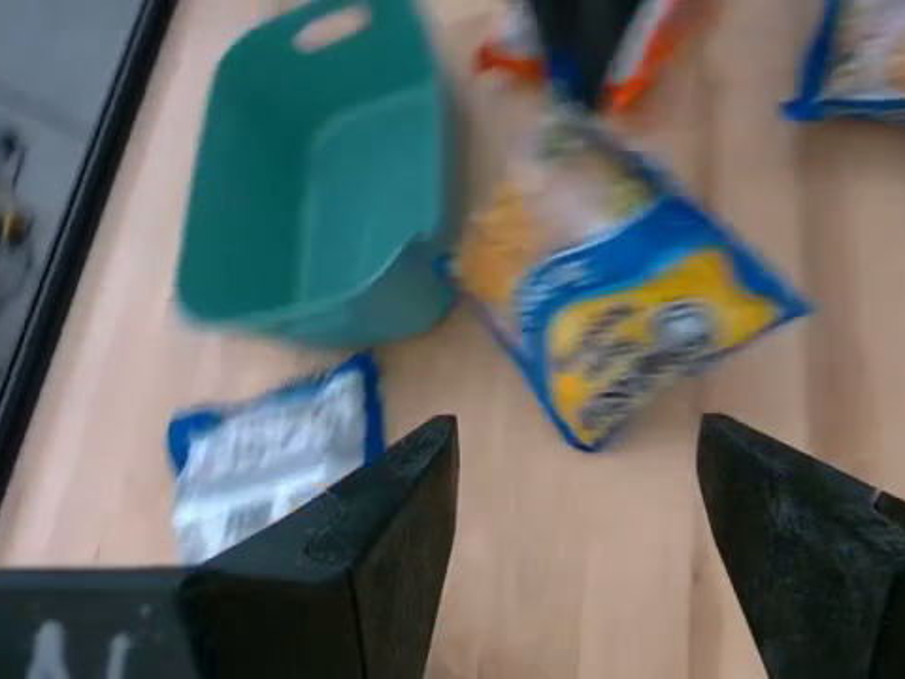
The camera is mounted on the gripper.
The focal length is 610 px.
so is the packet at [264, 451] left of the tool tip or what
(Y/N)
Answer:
Y.
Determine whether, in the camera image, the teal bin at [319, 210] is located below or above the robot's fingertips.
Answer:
Above.
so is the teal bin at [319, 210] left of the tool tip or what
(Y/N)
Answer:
Y.
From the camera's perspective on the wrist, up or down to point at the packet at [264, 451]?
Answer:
Down.
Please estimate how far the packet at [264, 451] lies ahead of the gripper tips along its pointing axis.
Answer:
7.6 inches.
